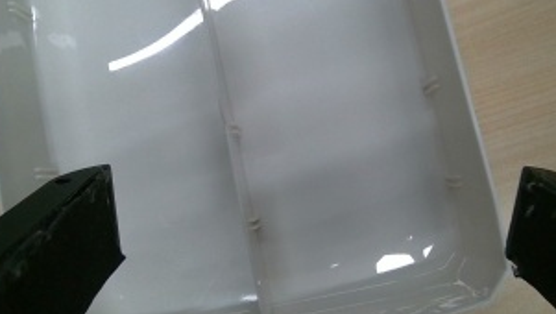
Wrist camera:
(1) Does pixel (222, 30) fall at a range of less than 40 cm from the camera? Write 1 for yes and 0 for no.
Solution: 1
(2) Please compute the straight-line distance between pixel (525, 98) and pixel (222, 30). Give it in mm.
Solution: Estimated: 130 mm.
